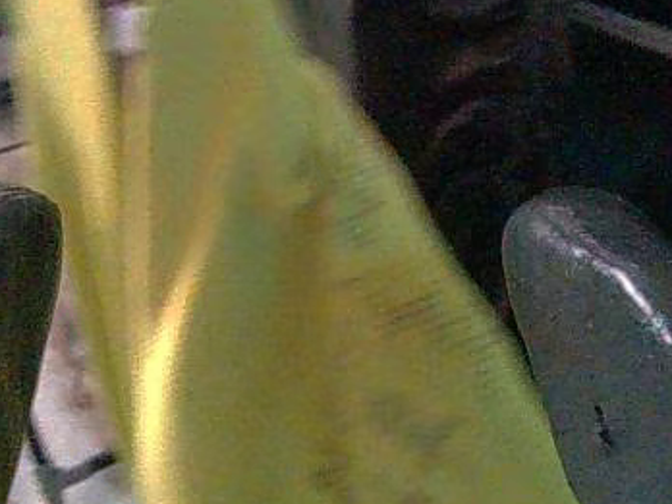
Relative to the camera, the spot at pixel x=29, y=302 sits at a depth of 3.3 in.
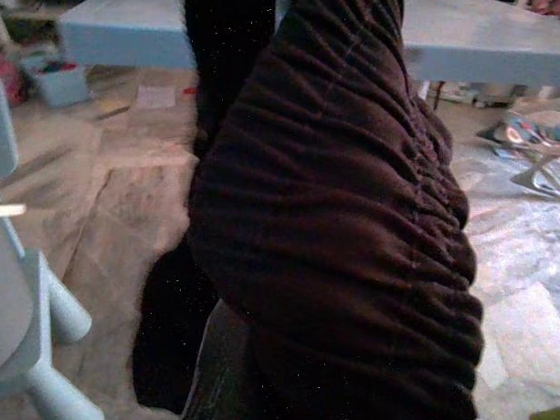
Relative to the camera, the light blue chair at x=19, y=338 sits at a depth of 22.1 in.
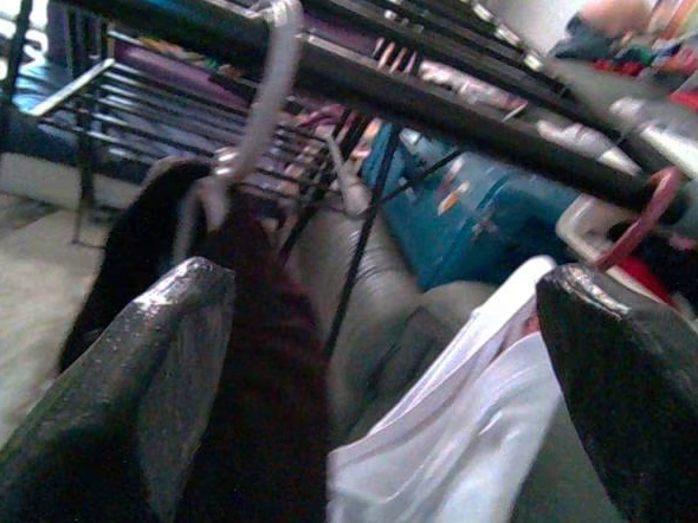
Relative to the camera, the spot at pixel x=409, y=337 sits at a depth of 30.6 in.
